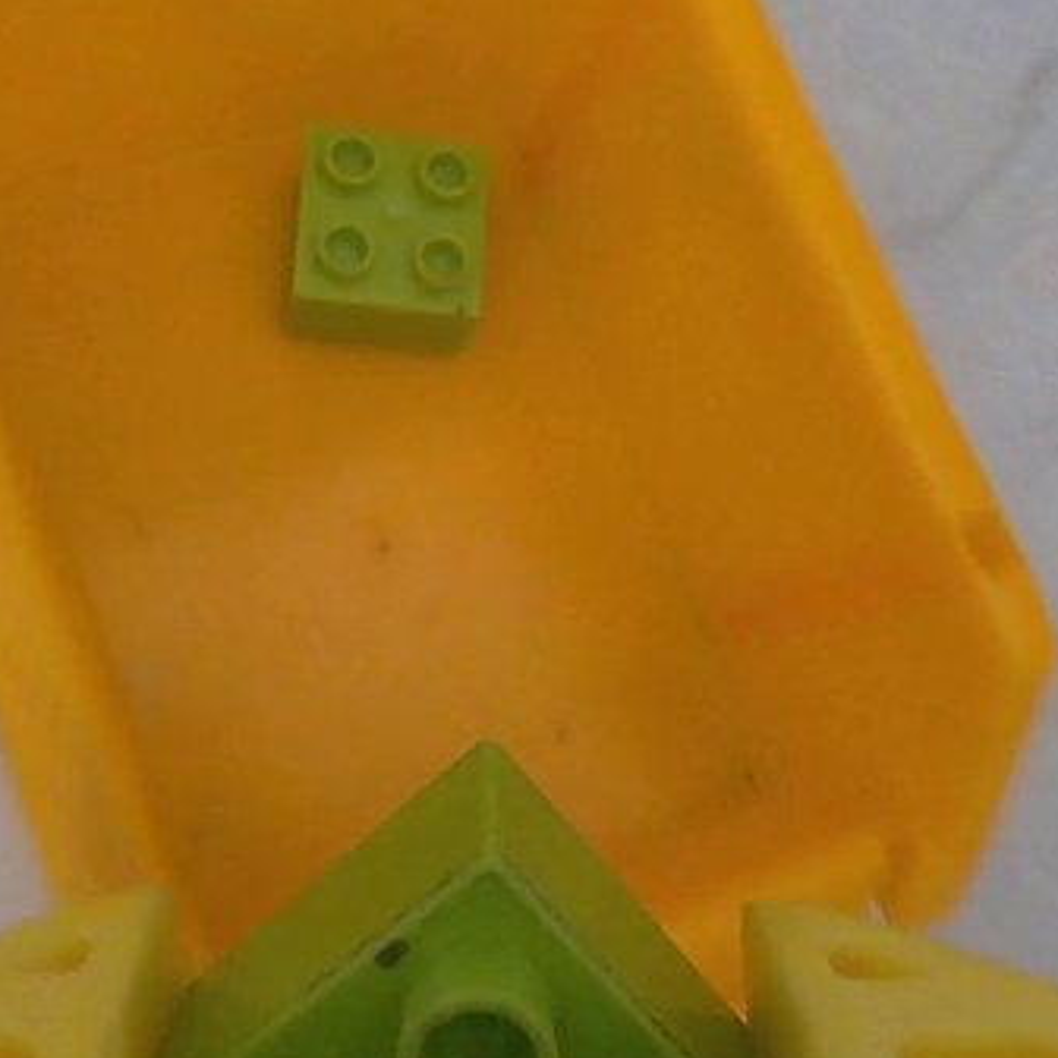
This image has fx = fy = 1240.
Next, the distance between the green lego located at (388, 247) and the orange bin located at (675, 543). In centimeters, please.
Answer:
7.3 cm.
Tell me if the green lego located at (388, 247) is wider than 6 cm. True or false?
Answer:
False.
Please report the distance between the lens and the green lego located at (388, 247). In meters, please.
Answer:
0.205 m.
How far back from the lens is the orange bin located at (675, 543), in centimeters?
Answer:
22.2 cm.
